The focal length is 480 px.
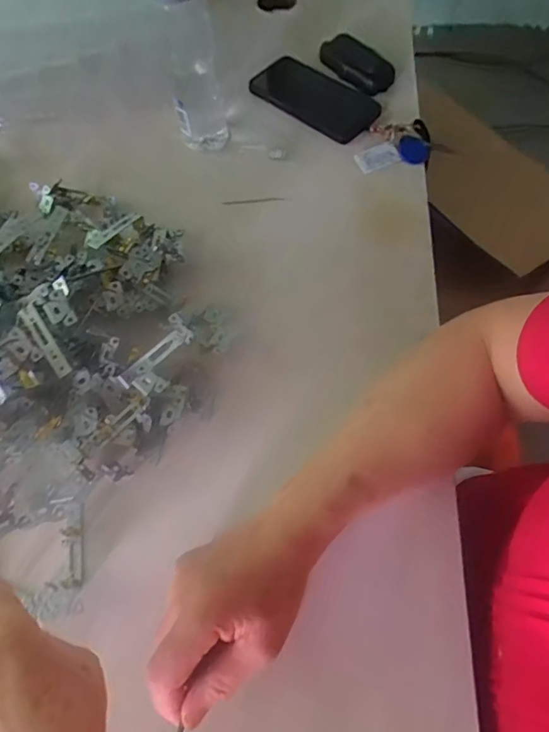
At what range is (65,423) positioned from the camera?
0.42 m

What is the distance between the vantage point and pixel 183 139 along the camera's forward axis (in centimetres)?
58.2

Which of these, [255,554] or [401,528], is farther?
[401,528]

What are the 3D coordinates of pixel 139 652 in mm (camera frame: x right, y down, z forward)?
(-104, 221, 370)

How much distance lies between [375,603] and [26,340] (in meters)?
0.38

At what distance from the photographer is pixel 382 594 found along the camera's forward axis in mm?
415

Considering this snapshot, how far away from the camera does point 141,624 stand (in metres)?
0.38

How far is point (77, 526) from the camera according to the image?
0.40 m

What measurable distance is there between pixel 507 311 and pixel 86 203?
45.6 cm

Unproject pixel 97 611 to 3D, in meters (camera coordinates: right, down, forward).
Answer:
(-0.139, 0.192, 0.376)

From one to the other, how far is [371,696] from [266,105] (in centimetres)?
66.5

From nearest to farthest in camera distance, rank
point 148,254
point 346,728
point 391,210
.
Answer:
point 346,728 → point 148,254 → point 391,210

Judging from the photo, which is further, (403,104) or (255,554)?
(403,104)

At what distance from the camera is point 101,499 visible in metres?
0.41

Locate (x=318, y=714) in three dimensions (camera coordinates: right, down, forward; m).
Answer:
(0.036, 0.283, 0.389)

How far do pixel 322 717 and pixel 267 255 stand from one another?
437mm

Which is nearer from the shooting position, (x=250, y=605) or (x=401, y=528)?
(x=250, y=605)

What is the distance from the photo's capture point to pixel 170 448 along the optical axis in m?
0.43

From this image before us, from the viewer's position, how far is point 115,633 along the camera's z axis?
372 mm

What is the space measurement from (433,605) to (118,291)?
1.301 feet

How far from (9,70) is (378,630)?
74.2 cm

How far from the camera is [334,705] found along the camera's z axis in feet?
1.29

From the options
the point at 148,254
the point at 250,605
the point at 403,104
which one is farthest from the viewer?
the point at 403,104
